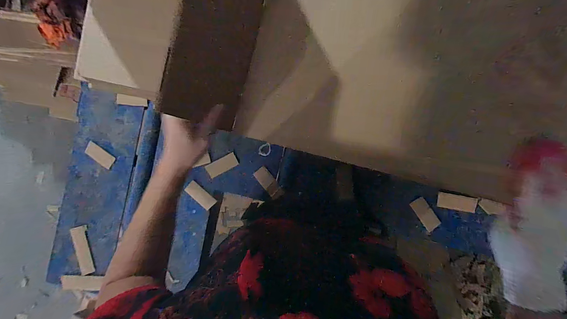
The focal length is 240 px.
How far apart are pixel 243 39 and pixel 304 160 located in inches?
11.98

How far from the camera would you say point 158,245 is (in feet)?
1.17

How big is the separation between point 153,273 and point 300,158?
36.9 cm

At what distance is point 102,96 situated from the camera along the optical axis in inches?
23.89

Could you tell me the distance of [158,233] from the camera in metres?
0.35

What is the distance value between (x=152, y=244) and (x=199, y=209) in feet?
0.91

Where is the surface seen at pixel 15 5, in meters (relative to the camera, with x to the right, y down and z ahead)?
(-1.111, -0.638, 0.998)

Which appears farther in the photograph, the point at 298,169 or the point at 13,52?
the point at 13,52

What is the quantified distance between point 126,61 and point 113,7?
0.10 m

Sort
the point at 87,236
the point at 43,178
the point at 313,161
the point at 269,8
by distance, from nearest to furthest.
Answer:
1. the point at 269,8
2. the point at 313,161
3. the point at 87,236
4. the point at 43,178

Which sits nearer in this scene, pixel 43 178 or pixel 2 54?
pixel 2 54

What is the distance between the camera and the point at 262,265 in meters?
0.26

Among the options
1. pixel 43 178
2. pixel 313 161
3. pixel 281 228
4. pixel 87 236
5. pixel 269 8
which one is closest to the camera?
pixel 281 228

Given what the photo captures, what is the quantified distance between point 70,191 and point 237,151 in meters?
0.45

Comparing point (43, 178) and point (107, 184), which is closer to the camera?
point (107, 184)

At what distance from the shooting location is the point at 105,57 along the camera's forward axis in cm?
48.9

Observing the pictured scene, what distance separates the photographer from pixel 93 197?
2.114 ft

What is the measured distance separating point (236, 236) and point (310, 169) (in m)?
0.33

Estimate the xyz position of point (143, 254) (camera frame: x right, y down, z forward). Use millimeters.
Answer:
(-196, 134, 339)

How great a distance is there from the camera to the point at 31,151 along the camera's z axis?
195.2cm

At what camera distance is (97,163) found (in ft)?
2.08

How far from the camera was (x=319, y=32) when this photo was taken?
0.43 meters

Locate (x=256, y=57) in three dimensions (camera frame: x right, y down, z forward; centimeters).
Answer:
(-4.3, -16.3, 38.6)
